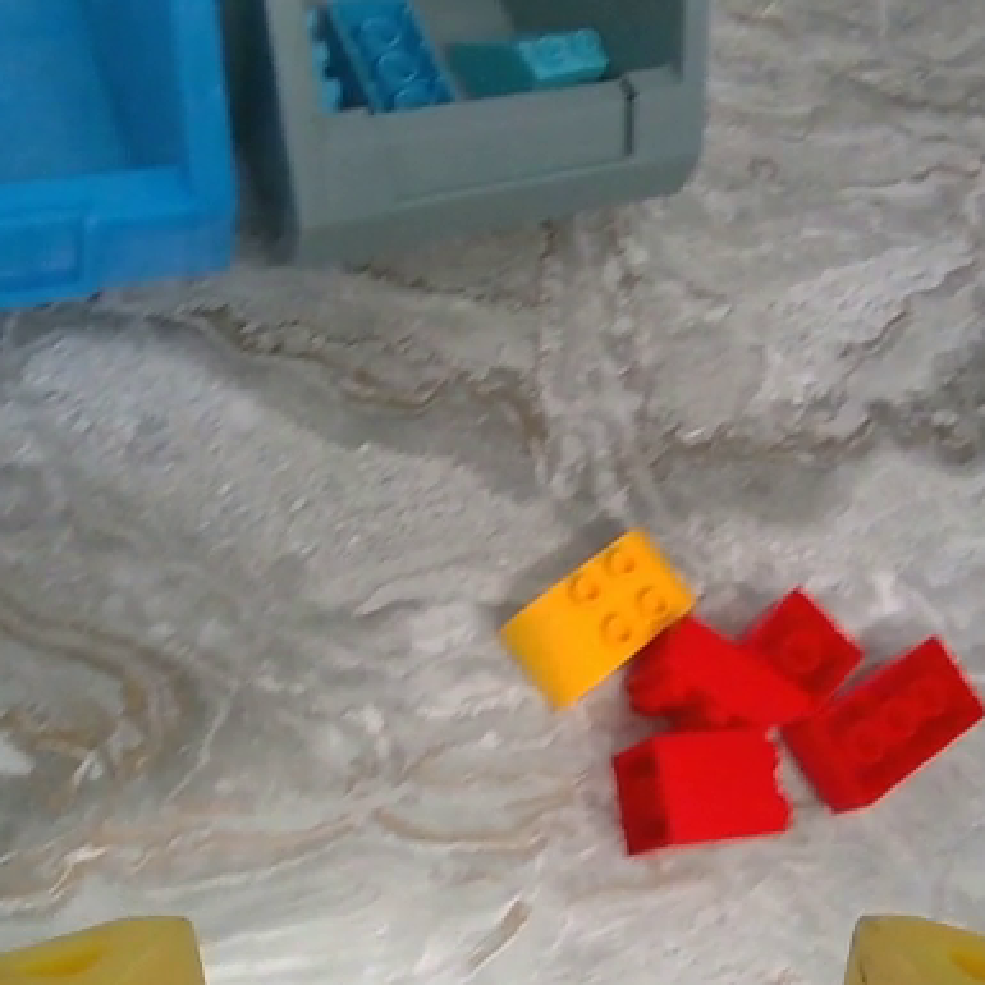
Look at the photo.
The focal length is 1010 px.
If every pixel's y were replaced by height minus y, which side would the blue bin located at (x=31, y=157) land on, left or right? Left
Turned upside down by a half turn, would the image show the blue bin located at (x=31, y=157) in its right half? Yes
